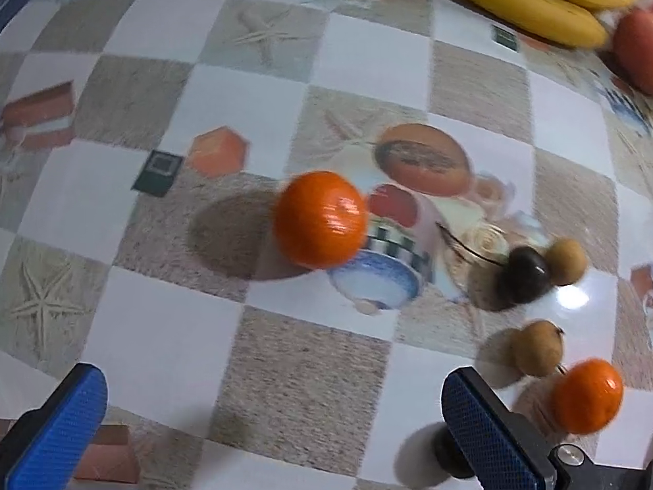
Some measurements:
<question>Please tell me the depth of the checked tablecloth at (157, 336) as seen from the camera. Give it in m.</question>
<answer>~0.173 m.</answer>
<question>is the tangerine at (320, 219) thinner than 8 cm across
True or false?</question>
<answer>True.</answer>
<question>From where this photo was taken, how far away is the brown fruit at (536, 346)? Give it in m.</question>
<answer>~0.143 m.</answer>
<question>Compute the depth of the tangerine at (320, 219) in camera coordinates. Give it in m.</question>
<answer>~0.151 m.</answer>
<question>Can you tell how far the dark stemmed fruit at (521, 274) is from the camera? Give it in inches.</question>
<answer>~6.2 in.</answer>
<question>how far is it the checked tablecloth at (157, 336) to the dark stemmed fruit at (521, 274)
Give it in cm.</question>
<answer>~16.6 cm.</answer>
